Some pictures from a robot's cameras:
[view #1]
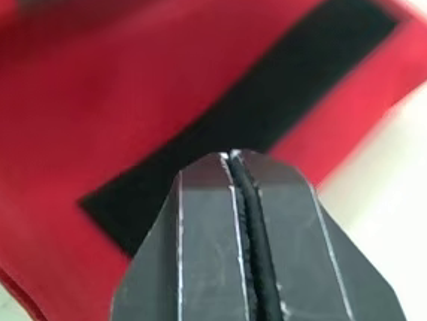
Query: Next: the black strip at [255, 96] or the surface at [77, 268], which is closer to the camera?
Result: the surface at [77, 268]
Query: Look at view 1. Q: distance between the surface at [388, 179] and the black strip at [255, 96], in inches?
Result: 2.4 in
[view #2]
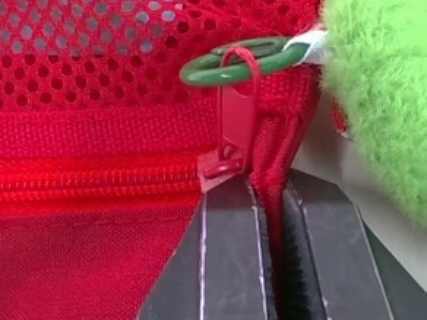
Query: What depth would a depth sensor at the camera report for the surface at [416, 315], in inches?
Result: 2.5 in
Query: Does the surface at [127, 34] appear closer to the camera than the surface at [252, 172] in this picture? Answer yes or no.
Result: no
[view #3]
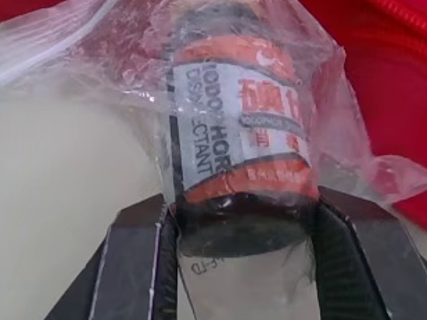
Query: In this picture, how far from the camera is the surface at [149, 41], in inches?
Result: 4.0 in
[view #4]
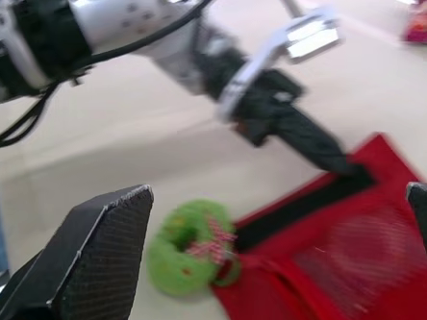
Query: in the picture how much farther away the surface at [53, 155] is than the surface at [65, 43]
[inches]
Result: 2.4 in
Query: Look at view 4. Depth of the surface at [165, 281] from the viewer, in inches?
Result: 9.5 in
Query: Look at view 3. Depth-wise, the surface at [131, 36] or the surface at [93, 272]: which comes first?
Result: the surface at [93, 272]
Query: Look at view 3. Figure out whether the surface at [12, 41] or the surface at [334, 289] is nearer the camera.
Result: the surface at [334, 289]
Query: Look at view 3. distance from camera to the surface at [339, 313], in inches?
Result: 3.0 in
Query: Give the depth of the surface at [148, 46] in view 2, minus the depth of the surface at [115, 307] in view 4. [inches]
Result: 1.3 in
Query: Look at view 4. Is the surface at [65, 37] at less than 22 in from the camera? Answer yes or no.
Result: yes
